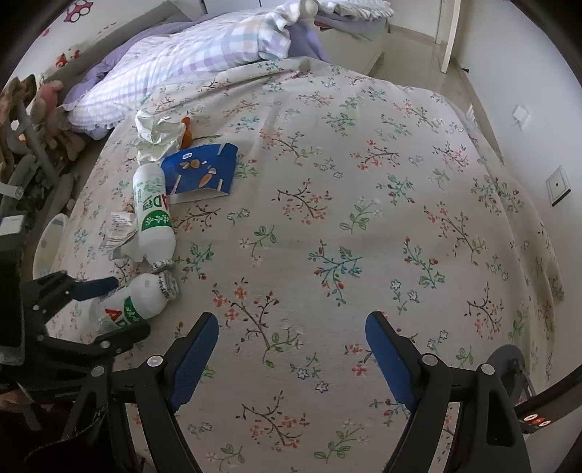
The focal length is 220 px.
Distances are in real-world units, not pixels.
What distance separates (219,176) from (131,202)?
5.75 inches

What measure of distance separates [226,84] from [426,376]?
41.5 cm

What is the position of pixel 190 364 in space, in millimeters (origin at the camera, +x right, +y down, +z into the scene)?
(-41, 43, 75)

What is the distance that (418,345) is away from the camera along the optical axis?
15.1cm

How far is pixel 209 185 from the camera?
204 millimetres

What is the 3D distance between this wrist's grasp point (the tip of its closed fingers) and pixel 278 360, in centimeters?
5.4

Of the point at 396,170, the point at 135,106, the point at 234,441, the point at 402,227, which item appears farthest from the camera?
the point at 135,106

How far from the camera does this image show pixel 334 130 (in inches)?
9.69

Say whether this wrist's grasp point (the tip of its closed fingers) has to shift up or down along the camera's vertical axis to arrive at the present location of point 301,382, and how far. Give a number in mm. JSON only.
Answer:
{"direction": "down", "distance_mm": 60}

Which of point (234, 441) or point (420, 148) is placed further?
point (420, 148)

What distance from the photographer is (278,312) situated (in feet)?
0.57

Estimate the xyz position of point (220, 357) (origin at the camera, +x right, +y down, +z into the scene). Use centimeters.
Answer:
(-5.8, 8.2, 16.1)

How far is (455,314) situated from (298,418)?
0.16 meters

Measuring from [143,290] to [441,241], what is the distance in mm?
270

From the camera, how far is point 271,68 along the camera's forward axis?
0.26 metres

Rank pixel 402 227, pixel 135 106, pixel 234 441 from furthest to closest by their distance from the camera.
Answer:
pixel 135 106 → pixel 402 227 → pixel 234 441

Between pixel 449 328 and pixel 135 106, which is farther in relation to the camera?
pixel 135 106

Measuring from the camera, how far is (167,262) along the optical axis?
0.584ft

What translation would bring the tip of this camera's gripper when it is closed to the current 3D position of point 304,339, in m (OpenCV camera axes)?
(0.008, 0.027, 0.035)

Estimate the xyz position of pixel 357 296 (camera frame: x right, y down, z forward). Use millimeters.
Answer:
(51, 32, 173)

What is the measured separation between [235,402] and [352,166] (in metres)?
0.25

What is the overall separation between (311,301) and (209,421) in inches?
5.37

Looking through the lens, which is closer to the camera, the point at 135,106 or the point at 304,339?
the point at 304,339

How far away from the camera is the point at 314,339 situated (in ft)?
0.54

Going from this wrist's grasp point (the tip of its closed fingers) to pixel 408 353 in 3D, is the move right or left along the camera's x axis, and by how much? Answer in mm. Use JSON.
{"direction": "right", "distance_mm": 45}

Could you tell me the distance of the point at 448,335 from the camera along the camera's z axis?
0.15m

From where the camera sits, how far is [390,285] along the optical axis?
17.2cm
